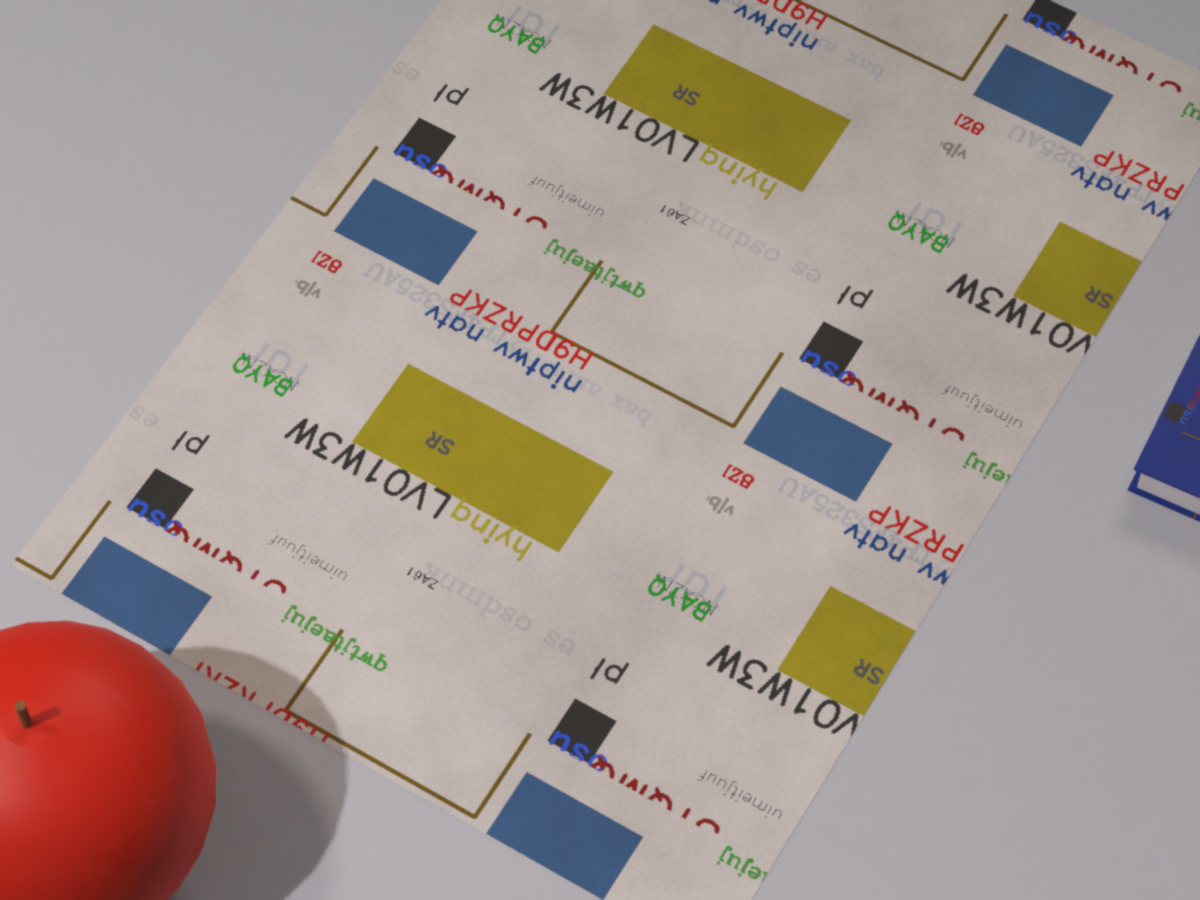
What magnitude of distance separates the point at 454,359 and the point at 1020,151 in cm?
16.9

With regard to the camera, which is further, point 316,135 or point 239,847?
point 316,135

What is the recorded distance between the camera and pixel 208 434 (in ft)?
2.853

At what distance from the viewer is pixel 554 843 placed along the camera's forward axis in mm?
814

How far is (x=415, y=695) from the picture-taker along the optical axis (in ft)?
2.735

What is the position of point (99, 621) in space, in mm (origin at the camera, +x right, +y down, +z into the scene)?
(-128, 44, 844)

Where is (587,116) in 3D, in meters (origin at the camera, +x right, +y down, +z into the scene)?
(-0.003, -0.093, 0.917)

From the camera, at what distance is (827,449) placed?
34.11 inches

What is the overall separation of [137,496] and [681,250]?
0.530ft

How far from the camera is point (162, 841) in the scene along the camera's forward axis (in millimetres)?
761

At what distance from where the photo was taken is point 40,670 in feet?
2.496

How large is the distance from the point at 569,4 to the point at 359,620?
20.0cm

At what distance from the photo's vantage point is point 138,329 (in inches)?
34.86

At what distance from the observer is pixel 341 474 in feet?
2.834

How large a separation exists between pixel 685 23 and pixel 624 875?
0.843ft

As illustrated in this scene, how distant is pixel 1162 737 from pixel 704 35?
0.243m

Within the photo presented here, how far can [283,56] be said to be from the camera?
0.928 meters

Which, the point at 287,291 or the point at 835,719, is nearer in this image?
the point at 835,719

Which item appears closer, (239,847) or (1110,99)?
(239,847)

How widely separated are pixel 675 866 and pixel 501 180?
0.677ft

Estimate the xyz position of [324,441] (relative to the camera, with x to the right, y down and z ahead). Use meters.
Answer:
(-0.073, -0.002, 0.868)
